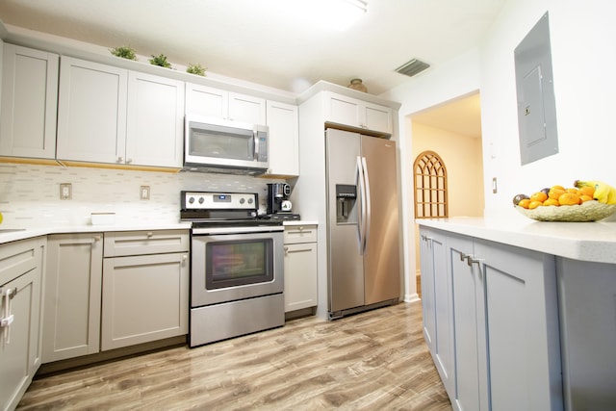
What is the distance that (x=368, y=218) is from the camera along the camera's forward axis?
2809 millimetres

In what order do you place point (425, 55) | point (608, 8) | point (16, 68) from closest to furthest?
point (608, 8) < point (16, 68) < point (425, 55)

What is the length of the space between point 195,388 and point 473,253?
1612 millimetres

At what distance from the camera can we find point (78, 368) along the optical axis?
1818 millimetres

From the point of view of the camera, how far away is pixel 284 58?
2711 mm

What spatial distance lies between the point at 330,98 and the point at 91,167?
2.21 m

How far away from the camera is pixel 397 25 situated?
7.56ft

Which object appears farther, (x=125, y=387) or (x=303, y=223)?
(x=303, y=223)

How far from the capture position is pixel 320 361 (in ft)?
6.11

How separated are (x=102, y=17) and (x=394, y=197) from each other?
3011 mm

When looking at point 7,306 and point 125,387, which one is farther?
point 125,387

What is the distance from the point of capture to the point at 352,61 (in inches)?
111

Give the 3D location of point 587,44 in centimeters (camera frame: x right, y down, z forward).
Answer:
(124, -71, 124)

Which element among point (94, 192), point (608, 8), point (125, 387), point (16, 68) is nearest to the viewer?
point (608, 8)

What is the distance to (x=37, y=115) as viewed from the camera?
6.36 ft

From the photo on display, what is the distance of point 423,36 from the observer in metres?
2.46

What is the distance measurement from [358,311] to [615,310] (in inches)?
96.2

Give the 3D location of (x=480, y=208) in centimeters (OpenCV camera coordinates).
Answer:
(352, 6, 568)

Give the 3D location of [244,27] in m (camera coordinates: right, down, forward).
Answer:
(-0.51, -1.45, 2.27)

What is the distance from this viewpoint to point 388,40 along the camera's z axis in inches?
98.5

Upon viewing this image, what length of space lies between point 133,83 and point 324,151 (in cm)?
171

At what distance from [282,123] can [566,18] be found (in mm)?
2226

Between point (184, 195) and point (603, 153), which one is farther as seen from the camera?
point (184, 195)
